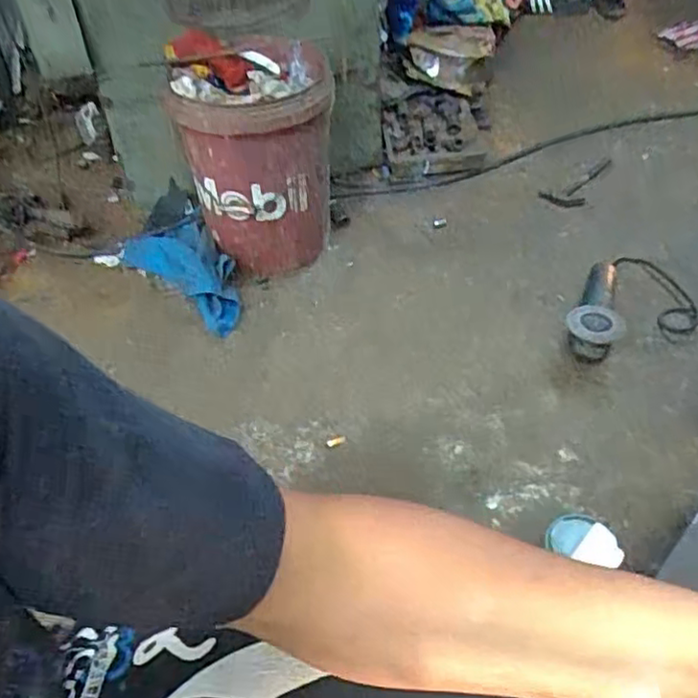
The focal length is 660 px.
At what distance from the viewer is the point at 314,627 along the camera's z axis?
1.073 ft

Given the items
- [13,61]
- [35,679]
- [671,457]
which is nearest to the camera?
[35,679]

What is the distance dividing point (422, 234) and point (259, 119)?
21.77 inches

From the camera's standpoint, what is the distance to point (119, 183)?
59.82 inches

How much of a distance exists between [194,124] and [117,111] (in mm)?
279

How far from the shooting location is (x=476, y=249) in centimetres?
148.7

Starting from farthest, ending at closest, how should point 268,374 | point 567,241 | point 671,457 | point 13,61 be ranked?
point 13,61, point 567,241, point 268,374, point 671,457

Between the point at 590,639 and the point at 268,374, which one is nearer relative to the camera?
the point at 590,639

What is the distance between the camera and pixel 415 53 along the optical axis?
170.5 centimetres

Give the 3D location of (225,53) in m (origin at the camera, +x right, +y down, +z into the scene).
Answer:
(-0.215, -0.517, 1.155)

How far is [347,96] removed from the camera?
1.622 metres

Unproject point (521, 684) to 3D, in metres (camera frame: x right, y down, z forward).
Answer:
(0.079, 0.153, 0.302)

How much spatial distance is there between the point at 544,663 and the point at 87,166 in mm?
1581

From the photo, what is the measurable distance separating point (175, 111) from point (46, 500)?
40.26 inches

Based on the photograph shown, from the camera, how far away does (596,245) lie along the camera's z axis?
1.475 meters

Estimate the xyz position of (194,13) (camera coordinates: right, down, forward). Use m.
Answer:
(-0.271, -0.587, 1.158)

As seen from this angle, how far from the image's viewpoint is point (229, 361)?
3.989 ft

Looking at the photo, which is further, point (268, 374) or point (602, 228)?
point (602, 228)

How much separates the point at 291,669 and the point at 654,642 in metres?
0.197

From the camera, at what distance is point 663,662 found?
0.905 ft

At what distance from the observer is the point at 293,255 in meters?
1.317

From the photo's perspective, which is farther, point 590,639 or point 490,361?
point 490,361

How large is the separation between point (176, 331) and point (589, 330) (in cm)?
74.5
